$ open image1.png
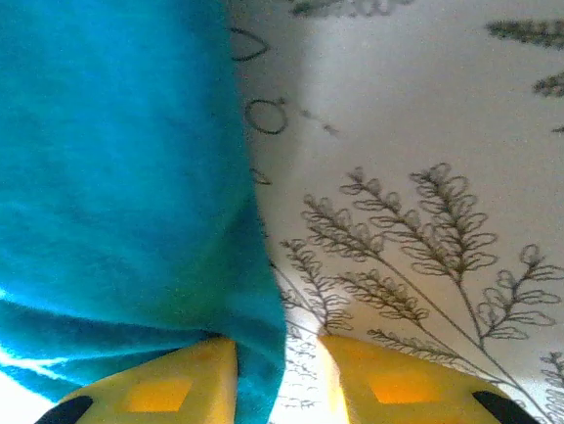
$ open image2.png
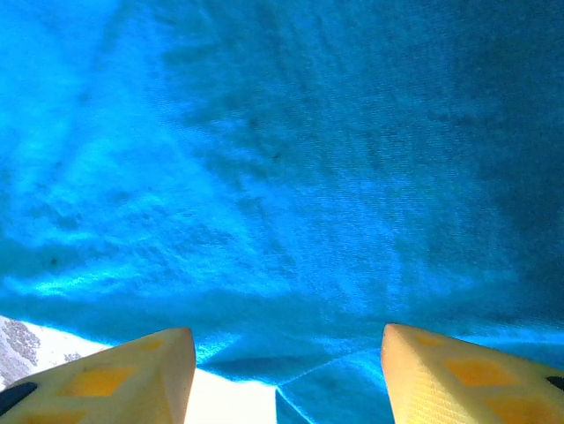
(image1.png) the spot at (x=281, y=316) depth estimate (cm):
9
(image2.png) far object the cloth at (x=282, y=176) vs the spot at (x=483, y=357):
cloth at (x=282, y=176)
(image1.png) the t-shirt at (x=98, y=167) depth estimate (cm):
6
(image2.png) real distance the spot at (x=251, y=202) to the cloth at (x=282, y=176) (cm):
2
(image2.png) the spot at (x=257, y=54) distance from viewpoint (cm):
11
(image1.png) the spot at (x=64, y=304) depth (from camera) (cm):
8
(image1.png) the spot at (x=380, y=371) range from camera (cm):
7
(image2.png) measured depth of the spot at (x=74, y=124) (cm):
17
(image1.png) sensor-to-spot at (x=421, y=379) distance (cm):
7
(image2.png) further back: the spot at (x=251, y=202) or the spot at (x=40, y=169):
spot at (x=40, y=169)
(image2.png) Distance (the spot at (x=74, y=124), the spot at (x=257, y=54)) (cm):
11
